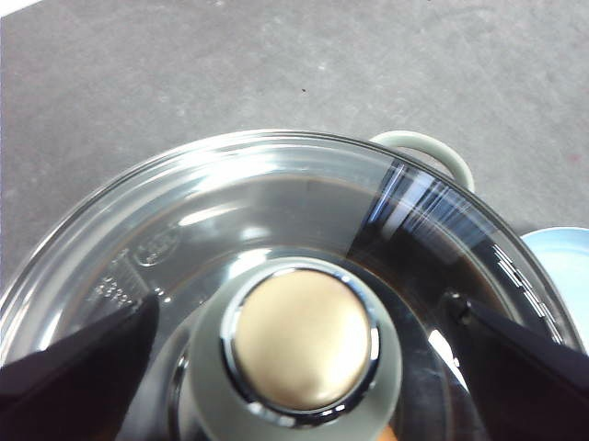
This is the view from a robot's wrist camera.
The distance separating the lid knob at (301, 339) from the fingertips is 15 millimetres.
